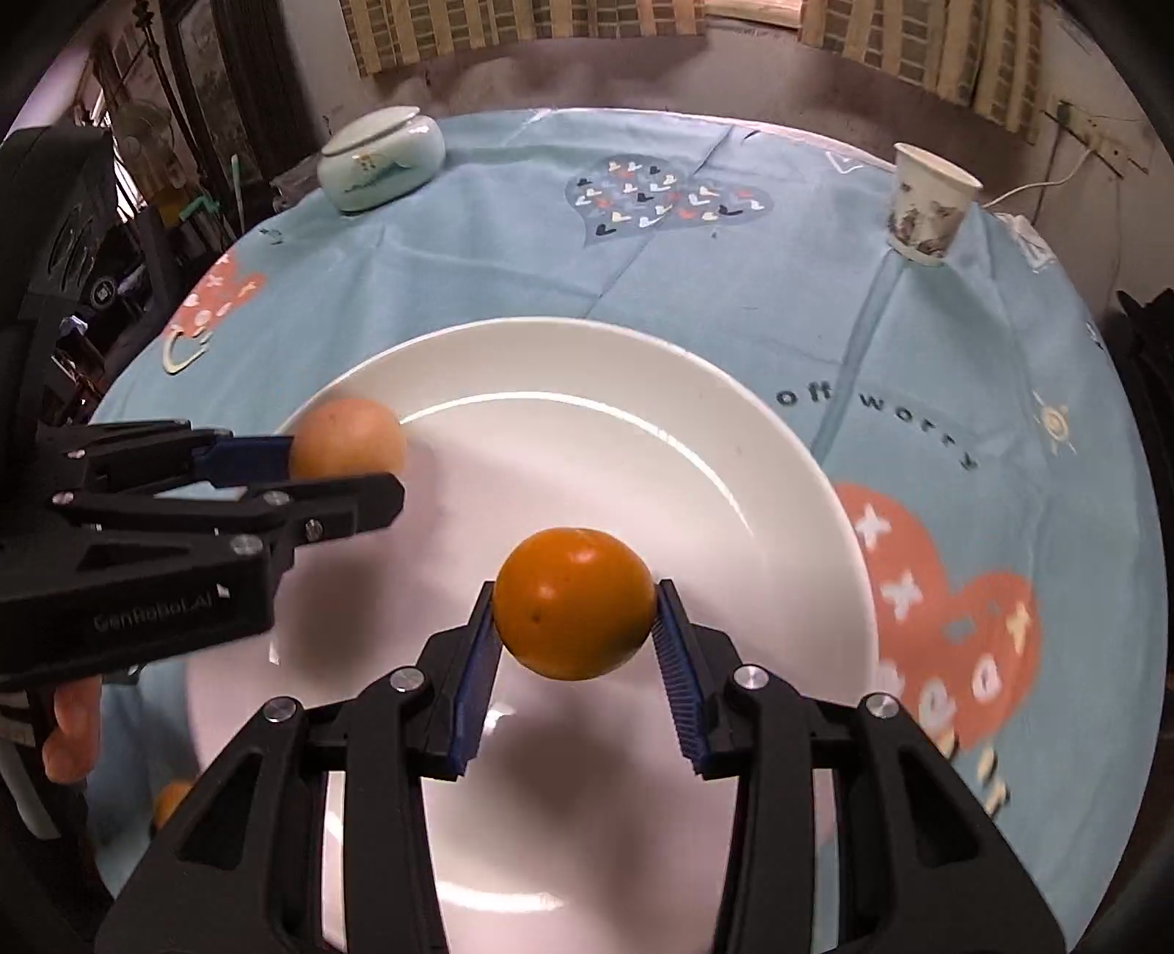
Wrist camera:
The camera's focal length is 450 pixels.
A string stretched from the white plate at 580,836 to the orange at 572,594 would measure 4 inches.
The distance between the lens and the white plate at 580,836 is 4 inches.
